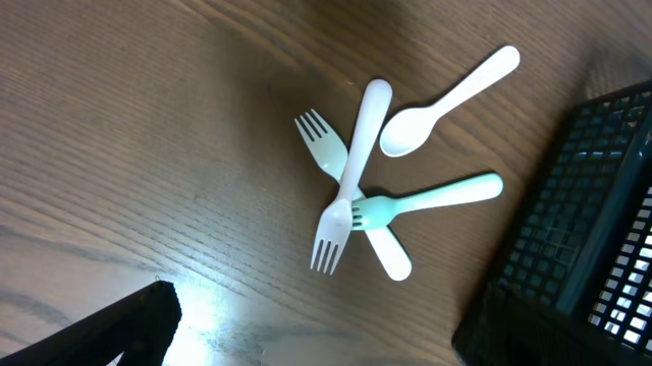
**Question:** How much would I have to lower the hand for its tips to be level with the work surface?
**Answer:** 17.1 centimeters

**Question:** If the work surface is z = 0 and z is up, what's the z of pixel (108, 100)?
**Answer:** 0.0 centimeters

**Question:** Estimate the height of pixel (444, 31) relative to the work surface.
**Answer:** 0.0 centimeters

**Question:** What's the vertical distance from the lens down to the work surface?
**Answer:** 26.2 centimeters

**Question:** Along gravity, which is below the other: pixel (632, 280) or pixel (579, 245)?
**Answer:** Pixel (632, 280)

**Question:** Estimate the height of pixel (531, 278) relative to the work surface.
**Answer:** 5.1 centimeters

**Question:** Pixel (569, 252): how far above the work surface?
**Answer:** 7.3 centimeters

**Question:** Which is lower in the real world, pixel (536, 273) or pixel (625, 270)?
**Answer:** Pixel (625, 270)

